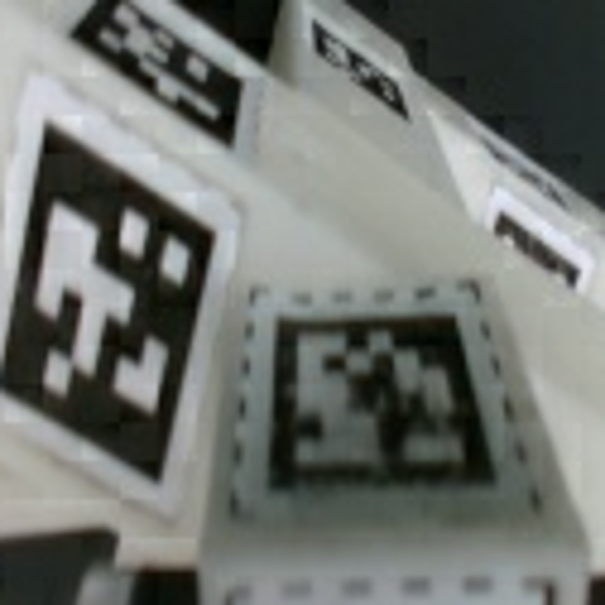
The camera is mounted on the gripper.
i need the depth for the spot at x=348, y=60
13.7 cm
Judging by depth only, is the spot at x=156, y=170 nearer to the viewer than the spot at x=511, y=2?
Yes
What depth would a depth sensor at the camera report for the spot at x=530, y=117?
18.4 cm
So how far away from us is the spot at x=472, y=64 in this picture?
18.1 cm
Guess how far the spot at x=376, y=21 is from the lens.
17.8 cm
